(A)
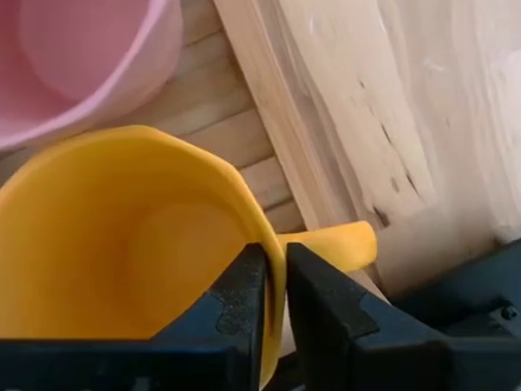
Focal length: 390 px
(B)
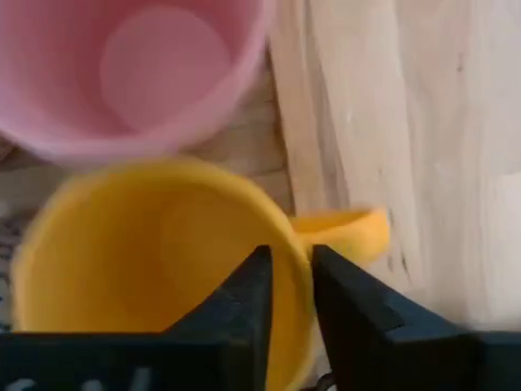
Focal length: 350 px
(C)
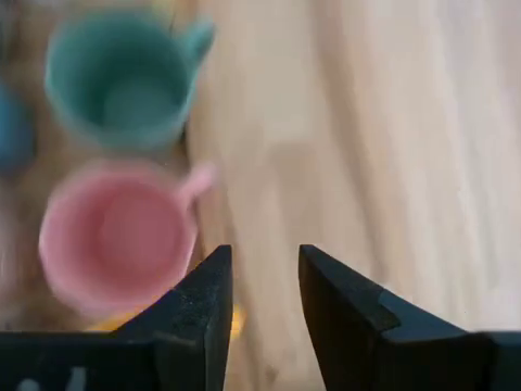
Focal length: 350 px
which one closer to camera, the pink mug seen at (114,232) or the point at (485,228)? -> The pink mug seen at (114,232)
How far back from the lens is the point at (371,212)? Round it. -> About 34 cm
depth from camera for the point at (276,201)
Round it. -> About 32 cm
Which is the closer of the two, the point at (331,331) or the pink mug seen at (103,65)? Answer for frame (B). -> The point at (331,331)
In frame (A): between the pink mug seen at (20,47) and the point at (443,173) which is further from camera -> The point at (443,173)
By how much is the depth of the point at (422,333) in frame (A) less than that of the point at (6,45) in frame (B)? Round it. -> 4 cm
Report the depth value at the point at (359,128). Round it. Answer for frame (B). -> About 20 cm
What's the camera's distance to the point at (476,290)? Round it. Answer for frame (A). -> About 22 cm
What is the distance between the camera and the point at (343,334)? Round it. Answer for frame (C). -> About 7 cm
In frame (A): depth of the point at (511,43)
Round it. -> About 20 cm
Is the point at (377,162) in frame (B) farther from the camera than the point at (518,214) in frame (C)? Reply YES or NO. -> NO
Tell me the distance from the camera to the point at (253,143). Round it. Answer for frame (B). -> About 20 cm
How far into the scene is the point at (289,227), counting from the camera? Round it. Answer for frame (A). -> About 22 cm
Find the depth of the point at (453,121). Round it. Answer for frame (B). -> About 21 cm
